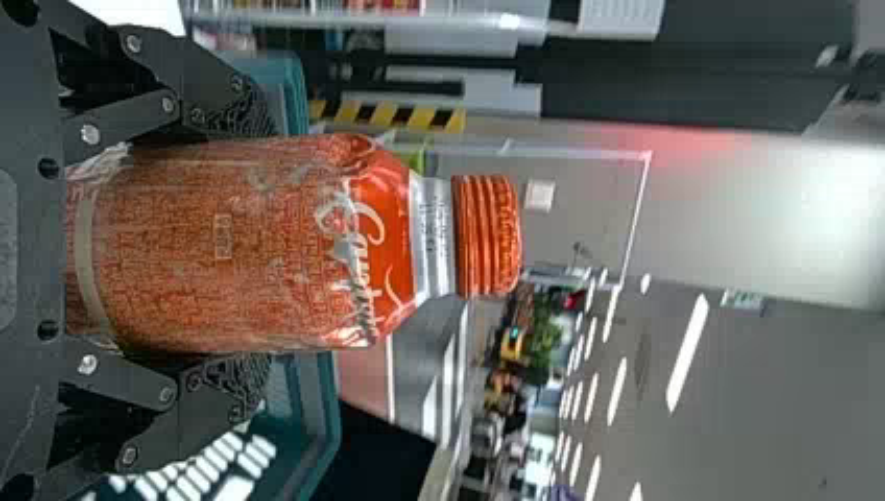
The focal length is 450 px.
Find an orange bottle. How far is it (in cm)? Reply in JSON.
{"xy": [274, 245], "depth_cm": 11.7}
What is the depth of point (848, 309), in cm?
220.4
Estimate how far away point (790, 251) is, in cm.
190.9
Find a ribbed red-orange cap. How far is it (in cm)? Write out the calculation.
Pixel: (483, 193)
Endpoints: (484, 176), (491, 295)
Size in pixels = sqrt((491 - 484)^2 + (295 - 176)^2) = 119 px
Real size ≈ 3.6 cm
Depth = focal length * real size / size in pixels = 450 * 3.6 / 119 = 13.6 cm
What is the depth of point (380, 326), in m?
0.128
